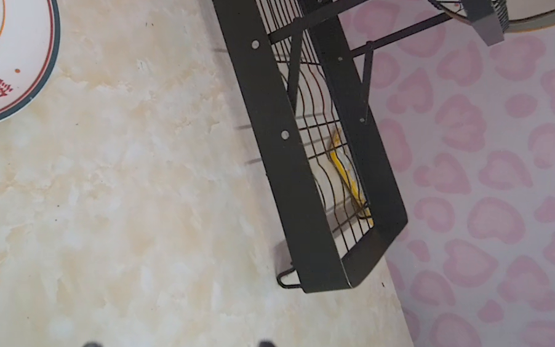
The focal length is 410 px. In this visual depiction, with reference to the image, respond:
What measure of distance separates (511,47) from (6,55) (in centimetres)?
71.4

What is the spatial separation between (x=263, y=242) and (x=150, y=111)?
0.19 metres

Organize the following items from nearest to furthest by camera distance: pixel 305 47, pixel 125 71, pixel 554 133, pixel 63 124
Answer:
pixel 63 124 → pixel 125 71 → pixel 305 47 → pixel 554 133

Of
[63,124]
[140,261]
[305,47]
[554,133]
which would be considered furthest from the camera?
[554,133]

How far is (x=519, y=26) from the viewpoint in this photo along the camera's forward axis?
514 mm

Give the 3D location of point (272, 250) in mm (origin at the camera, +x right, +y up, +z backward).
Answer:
(-10, -78, -478)

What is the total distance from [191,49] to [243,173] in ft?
0.46

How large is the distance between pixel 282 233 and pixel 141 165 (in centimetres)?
21.7

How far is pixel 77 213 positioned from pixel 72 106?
0.254 ft

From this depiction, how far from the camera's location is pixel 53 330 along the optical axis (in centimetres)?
24.0

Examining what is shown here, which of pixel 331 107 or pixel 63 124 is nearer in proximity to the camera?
pixel 63 124

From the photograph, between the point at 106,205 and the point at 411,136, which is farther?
the point at 411,136

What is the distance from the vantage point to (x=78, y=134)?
0.937ft

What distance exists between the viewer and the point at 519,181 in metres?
0.74

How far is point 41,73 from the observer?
25.0cm

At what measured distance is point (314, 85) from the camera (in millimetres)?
664

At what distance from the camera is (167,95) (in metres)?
0.38

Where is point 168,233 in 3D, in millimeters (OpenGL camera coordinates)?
(-94, -48, -345)

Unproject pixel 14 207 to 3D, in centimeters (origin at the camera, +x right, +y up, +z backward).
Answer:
(-16.5, -2.1, -23.3)

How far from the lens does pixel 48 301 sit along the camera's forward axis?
241mm

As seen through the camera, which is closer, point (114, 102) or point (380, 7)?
point (114, 102)

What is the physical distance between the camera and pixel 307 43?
66.1cm

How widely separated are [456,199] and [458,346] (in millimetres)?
232
